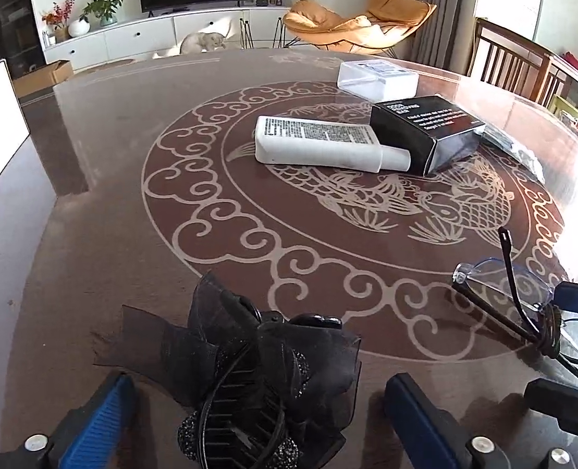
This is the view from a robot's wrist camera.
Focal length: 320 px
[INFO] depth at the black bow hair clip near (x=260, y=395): 8.8 cm
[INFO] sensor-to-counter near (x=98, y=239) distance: 15.8 cm
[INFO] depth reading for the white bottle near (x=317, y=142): 20.7 cm
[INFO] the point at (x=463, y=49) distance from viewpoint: 191.2 cm
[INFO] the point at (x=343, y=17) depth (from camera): 173.6 cm
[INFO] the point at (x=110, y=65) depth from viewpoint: 209.0 cm
